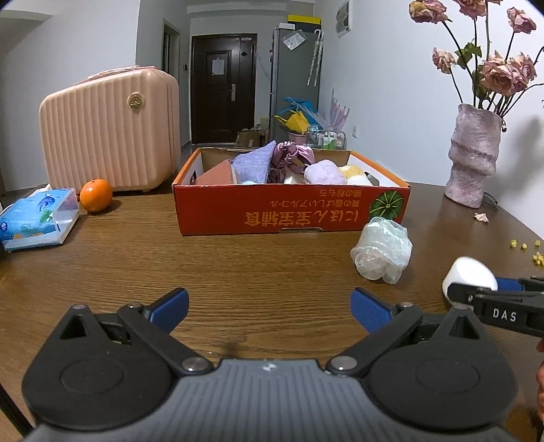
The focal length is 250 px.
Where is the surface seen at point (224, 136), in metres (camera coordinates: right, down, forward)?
(-0.858, -1.667, 4.446)

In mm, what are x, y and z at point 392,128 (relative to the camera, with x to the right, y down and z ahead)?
(653, -527, 1178)

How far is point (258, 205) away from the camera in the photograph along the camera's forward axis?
306mm

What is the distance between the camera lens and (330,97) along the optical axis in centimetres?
219.3

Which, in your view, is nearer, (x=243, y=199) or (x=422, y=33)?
(x=243, y=199)

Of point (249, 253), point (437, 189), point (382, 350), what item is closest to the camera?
point (382, 350)

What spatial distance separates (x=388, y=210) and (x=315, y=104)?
2.751 m

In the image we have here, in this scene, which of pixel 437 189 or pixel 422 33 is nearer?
pixel 437 189

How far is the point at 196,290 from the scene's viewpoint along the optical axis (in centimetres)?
23.3

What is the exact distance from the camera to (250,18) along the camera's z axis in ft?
10.797

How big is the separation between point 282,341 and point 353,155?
0.429 meters

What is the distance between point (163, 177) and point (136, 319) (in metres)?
0.403

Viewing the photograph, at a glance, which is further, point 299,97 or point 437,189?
point 299,97

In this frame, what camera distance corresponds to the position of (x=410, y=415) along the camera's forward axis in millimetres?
36

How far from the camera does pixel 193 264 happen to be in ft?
0.881

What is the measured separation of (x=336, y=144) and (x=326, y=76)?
1.074 m

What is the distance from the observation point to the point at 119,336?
81 mm

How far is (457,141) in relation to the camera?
17.55 inches

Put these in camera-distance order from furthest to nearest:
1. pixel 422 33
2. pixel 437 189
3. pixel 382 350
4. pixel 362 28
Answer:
pixel 362 28
pixel 422 33
pixel 437 189
pixel 382 350

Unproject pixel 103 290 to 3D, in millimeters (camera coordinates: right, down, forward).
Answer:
(-173, 66, 218)

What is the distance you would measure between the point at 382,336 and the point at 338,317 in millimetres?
148

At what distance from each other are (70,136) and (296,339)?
509mm

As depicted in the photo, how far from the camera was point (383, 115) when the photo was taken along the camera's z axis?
1.265m
